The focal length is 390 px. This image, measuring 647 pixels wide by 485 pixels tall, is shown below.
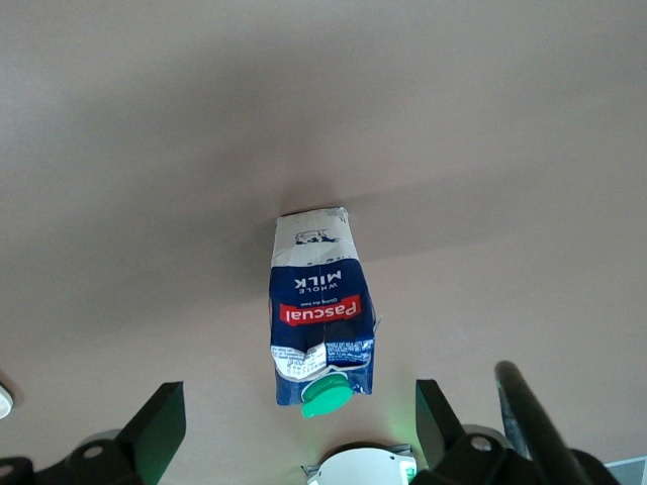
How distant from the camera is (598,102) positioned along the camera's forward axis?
1.192 ft

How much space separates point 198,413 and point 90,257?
28.9 centimetres

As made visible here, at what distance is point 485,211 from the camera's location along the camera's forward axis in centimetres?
41.9

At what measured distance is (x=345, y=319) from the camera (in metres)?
0.251

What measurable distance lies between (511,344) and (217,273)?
1.304 feet

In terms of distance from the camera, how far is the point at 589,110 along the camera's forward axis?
1.204ft

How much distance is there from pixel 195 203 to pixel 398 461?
1.724 feet

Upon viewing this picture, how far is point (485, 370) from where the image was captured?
556 mm

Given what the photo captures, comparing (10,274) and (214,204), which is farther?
(10,274)

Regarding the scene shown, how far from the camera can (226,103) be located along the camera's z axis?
0.348 metres

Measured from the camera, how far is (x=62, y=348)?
1.615ft

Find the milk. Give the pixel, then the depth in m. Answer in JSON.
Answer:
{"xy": [319, 313], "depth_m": 0.260}

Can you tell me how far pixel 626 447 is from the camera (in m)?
0.679

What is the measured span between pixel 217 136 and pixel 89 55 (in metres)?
0.119

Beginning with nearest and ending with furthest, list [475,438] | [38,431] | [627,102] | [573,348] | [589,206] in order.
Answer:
1. [475,438]
2. [627,102]
3. [589,206]
4. [573,348]
5. [38,431]

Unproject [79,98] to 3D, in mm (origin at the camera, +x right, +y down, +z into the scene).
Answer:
(-216, -128, 339)

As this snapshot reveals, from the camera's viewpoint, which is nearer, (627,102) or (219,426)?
(627,102)

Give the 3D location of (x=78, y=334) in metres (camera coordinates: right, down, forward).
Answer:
(-0.308, 0.113, 0.482)
